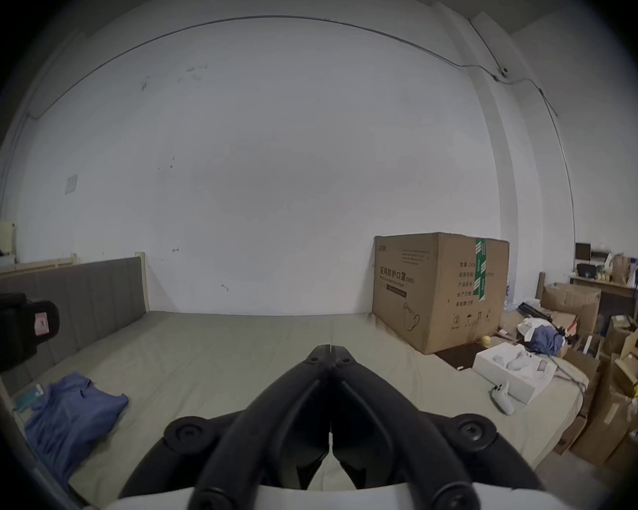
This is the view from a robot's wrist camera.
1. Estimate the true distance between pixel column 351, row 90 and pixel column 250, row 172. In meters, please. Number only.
0.929
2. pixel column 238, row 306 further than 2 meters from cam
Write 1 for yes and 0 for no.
0
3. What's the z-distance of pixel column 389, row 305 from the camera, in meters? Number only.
1.052
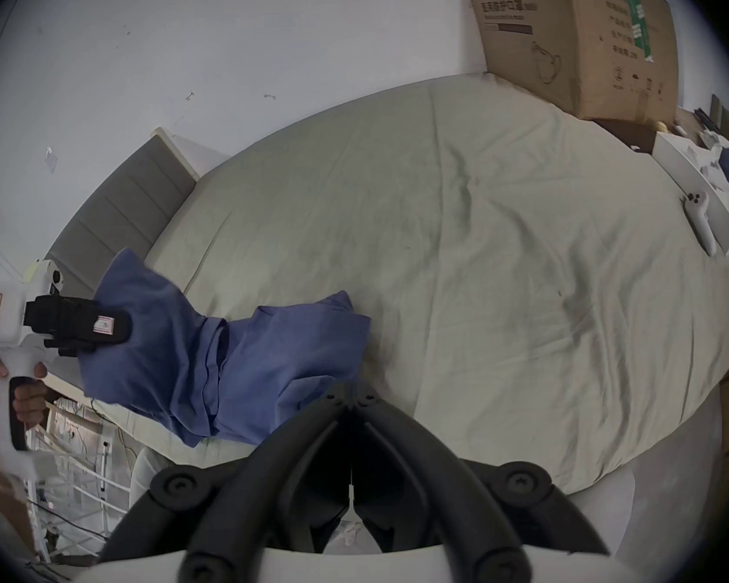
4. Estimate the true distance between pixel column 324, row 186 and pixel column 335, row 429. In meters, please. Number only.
0.455
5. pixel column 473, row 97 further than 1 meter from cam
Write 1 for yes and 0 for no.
0
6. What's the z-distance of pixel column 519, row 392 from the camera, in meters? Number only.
0.174
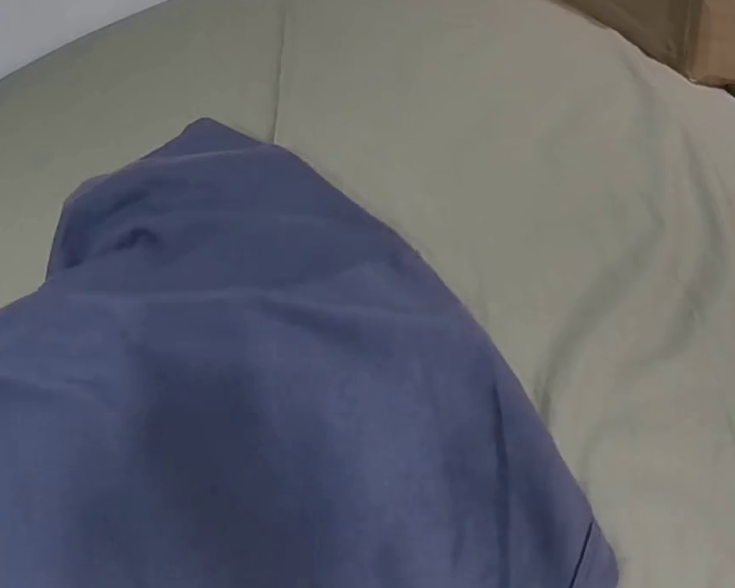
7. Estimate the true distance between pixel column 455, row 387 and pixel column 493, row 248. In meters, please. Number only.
0.083
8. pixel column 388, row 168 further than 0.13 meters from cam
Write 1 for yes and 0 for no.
1
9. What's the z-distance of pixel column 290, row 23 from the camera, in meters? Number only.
0.492
